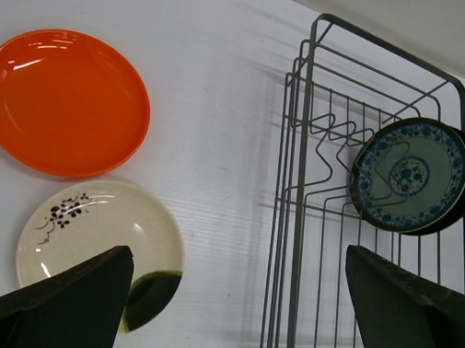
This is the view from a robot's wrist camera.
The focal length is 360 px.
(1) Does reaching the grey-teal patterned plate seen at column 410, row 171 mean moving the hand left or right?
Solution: Right.
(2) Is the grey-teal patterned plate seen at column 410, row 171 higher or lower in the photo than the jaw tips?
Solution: Higher.
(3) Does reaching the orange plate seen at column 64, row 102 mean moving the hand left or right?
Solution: Left.
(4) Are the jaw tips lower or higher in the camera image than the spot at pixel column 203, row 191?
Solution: Lower.
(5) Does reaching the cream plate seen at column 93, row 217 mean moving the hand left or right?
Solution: Left.
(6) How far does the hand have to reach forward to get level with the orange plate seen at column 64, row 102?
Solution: Around 9.1 in.
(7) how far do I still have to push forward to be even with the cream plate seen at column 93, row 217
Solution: Around 5.5 in.
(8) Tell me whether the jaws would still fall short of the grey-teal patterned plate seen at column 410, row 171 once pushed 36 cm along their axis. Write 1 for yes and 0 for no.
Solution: 0
